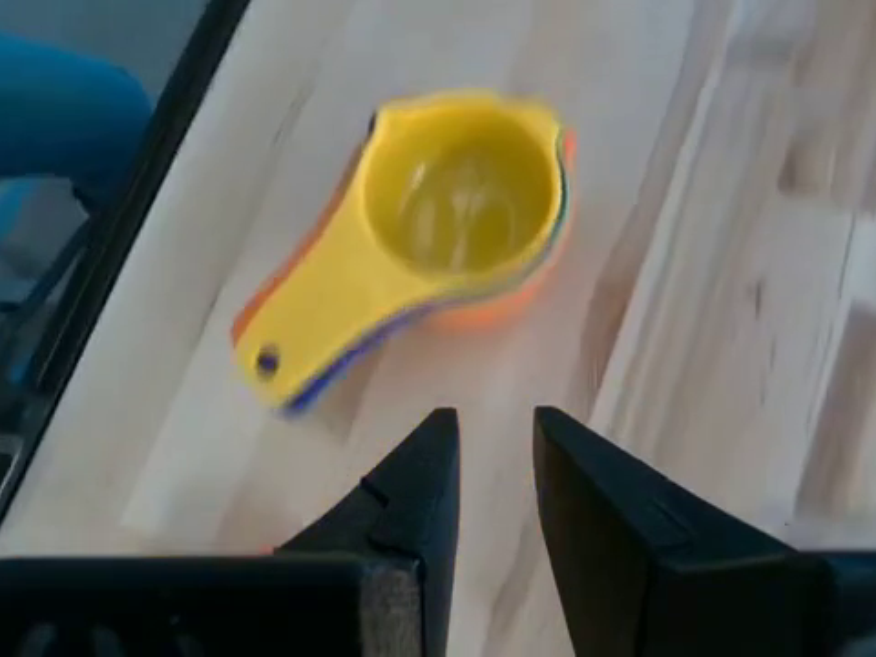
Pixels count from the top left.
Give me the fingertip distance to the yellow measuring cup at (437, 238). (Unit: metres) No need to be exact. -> approx. 0.14 m
